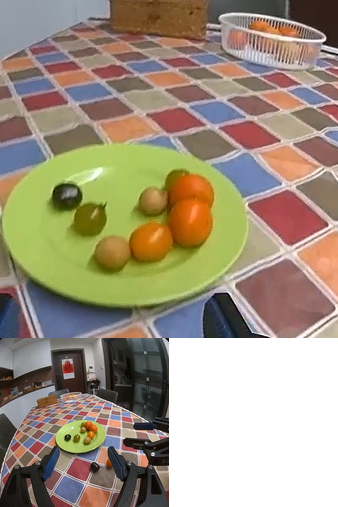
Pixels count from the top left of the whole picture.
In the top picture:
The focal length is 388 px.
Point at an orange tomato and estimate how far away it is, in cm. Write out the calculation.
Position in the image: (150, 242)
Edges: (130, 247), (171, 237)
Size in pixels = sqrt((171 - 130)^2 + (247 - 237)^2) = 42 px
Real size: about 3.4 cm
Depth = focal length * real size / size in pixels = 388 * 3.4 / 42 = 31.4 cm
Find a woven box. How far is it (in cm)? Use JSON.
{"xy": [156, 15], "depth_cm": 91.4}
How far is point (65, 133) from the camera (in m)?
0.506
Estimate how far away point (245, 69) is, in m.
0.730
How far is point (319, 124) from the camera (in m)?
0.536
